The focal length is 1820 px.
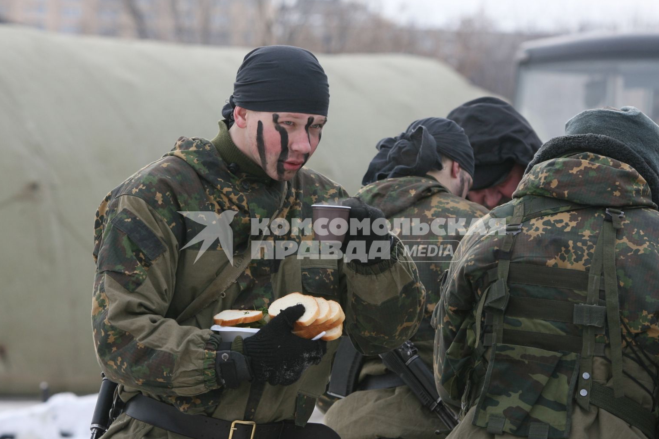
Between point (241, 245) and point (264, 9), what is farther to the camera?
point (264, 9)

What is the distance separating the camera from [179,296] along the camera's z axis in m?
5.11

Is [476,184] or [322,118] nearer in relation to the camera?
[322,118]

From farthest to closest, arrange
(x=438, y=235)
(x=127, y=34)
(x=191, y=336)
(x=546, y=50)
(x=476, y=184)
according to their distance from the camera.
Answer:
1. (x=127, y=34)
2. (x=546, y=50)
3. (x=476, y=184)
4. (x=438, y=235)
5. (x=191, y=336)

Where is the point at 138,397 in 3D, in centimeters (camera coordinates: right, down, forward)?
(-53, 50, 507)

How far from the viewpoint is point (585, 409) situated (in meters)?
4.76

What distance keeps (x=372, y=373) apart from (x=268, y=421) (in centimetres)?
175

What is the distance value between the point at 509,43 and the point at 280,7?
19859 mm

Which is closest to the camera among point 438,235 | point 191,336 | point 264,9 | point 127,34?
point 191,336

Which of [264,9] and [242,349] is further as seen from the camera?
[264,9]

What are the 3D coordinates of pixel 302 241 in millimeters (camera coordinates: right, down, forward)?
(-79, 66, 5375)

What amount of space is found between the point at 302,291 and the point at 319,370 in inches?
9.6

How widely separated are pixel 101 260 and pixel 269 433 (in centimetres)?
72

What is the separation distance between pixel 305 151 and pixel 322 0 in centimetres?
5215

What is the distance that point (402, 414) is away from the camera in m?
6.51

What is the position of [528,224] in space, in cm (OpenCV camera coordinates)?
(55, 1, 502)

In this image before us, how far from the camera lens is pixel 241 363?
463 centimetres

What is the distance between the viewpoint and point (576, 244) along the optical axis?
15.9ft

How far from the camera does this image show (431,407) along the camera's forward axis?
6.49 m

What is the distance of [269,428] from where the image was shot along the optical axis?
511cm

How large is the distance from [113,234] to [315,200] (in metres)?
0.94

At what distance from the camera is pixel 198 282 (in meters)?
5.07

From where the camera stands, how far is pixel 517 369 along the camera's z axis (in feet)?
16.1
